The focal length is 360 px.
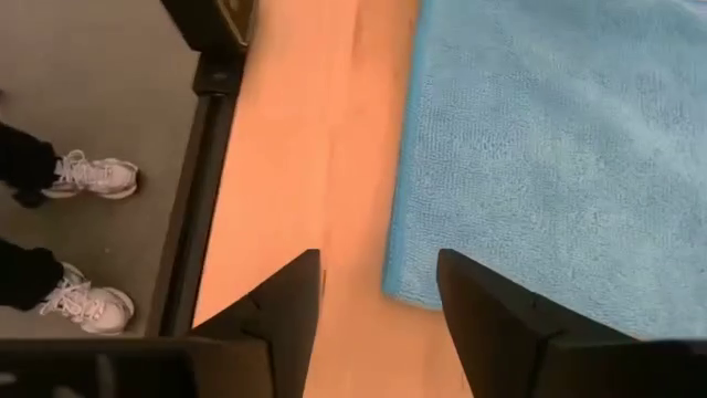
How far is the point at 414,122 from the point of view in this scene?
0.602ft

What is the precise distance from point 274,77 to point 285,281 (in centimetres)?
14.1

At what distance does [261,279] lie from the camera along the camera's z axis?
0.164 meters

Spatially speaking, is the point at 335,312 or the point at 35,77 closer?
the point at 335,312

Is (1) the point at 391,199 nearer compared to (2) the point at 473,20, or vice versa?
(1) the point at 391,199

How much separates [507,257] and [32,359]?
169 millimetres

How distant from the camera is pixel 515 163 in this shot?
18.1 cm

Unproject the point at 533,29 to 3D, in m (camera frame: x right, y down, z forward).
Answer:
(0.103, -0.098, 0.202)

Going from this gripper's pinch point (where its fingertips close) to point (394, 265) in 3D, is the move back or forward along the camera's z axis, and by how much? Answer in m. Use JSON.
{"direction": "forward", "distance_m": 0.055}

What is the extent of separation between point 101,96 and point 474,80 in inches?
46.35

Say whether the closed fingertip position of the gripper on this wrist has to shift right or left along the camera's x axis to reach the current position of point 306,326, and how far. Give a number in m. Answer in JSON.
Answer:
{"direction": "left", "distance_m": 0.021}

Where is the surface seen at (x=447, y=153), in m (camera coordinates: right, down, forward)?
(0.048, -0.024, 0.181)

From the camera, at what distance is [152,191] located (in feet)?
3.149

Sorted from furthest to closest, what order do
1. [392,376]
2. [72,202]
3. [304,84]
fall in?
[72,202] > [304,84] > [392,376]

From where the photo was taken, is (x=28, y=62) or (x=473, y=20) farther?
(x=28, y=62)

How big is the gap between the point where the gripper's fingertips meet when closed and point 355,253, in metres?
0.059

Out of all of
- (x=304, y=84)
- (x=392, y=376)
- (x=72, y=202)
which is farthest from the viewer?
(x=72, y=202)

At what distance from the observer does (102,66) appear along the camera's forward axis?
1.054 metres

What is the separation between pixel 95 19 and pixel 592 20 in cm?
136.8

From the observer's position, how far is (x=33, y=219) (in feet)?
3.017

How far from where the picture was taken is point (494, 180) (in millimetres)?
178

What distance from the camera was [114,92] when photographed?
1.034m

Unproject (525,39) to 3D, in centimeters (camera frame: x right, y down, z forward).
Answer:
(9.7, -9.1, 20.0)

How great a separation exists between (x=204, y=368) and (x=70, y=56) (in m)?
1.386

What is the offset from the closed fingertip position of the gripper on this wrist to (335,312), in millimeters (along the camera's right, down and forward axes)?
(-18, 31, 51)

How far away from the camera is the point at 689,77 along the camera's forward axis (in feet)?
0.644

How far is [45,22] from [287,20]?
1.332 metres
